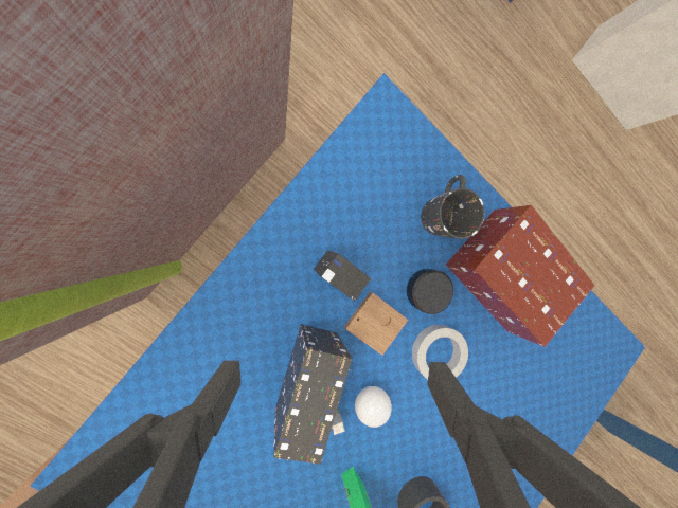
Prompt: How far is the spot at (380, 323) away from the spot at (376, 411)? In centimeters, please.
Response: About 15.0 cm

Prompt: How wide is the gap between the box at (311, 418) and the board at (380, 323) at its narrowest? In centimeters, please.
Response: About 1.7 cm

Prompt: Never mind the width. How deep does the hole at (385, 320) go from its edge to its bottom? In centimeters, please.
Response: About 0.5 cm

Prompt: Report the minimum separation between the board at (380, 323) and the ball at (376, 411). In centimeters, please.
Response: About 5.7 cm

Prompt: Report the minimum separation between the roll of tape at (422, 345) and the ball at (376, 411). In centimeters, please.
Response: About 7.8 cm

